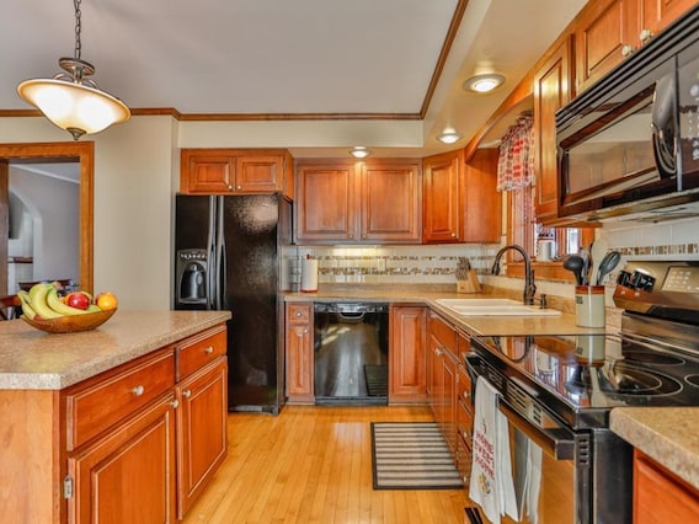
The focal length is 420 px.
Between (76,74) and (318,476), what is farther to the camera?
(318,476)

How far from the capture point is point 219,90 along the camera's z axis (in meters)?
2.94

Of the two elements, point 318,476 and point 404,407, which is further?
point 404,407

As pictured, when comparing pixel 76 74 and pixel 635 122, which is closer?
pixel 635 122

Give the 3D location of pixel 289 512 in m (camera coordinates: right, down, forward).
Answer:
(-0.28, 1.18, 1.97)

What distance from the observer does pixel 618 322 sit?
165 cm

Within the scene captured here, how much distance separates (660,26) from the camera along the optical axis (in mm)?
1102

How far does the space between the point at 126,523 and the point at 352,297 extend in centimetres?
219

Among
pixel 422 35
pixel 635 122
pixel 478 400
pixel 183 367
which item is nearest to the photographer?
pixel 635 122

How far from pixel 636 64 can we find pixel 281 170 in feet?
9.08

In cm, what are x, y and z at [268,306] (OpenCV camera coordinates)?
(-62, 35, 324)

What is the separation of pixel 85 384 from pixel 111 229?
8.38 feet

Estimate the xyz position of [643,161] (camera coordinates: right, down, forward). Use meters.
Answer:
(0.76, -0.26, 1.04)

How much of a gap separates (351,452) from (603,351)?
5.71 ft

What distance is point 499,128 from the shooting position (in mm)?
2743

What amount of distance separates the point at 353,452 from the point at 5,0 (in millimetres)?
2931

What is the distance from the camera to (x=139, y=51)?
2.44 meters

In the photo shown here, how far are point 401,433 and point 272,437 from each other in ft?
2.84

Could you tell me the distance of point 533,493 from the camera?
1.02 metres

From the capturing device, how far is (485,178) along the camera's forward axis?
3.39 meters

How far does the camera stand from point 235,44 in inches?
92.1

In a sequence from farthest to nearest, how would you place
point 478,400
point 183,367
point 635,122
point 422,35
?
point 422,35
point 183,367
point 478,400
point 635,122

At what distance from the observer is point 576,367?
1.10 m
